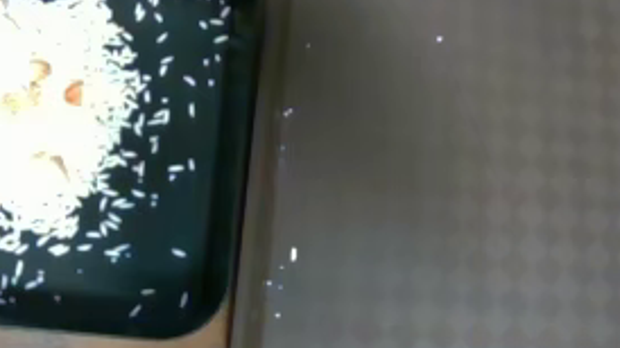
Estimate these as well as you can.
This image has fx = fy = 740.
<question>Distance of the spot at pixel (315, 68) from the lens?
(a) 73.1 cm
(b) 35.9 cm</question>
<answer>b</answer>
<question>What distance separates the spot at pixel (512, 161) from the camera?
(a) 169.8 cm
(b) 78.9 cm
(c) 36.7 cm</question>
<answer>c</answer>
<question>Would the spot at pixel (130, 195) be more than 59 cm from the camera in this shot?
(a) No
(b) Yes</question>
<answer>a</answer>
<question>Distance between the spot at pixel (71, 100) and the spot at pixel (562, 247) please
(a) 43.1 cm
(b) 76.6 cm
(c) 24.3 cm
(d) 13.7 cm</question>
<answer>c</answer>
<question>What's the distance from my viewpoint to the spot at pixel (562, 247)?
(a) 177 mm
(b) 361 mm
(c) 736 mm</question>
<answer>b</answer>
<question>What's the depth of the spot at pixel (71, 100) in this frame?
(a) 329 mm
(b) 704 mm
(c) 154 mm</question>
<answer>a</answer>
